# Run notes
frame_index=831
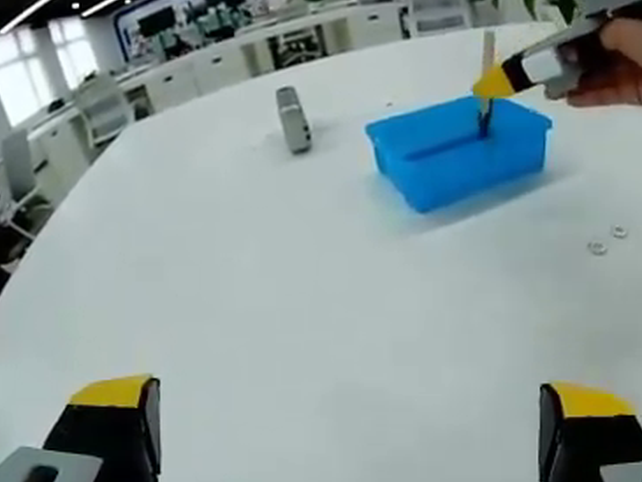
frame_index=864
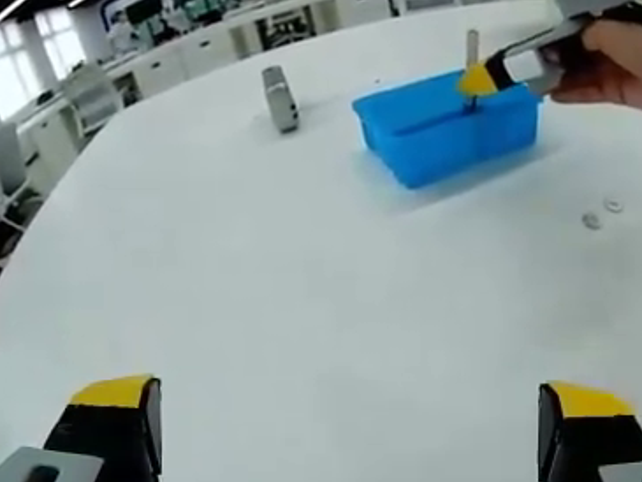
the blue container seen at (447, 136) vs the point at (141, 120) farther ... The point at (141, 120)
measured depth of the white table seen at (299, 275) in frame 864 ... 28 centimetres
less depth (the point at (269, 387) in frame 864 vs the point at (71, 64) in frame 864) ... The point at (269, 387) in frame 864
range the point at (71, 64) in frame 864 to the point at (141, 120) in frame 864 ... 558 centimetres
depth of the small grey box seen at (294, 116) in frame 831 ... 47 centimetres
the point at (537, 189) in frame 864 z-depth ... 28 centimetres
